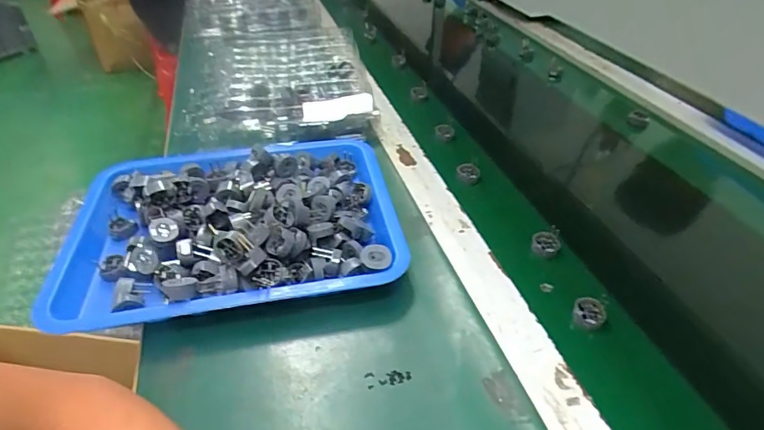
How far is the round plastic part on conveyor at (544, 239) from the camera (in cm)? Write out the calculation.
Opposite edges: (550, 226), (550, 257)
Physical size ≈ 3.3 cm
Apparent size = 257 − 226 = 31 px
Focal length ≈ 470 px
Distance = focal length × physical size / apparent size = 470 × 3.3 / 31 = 50.0 cm
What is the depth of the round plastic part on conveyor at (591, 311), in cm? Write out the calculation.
Opposite edges: (572, 313), (606, 313)
Physical size ≈ 3.2 cm
Apparent size = 606 − 572 = 34 px
Distance = focal length × physical size / apparent size = 470 × 3.2 / 34 = 44.2 cm
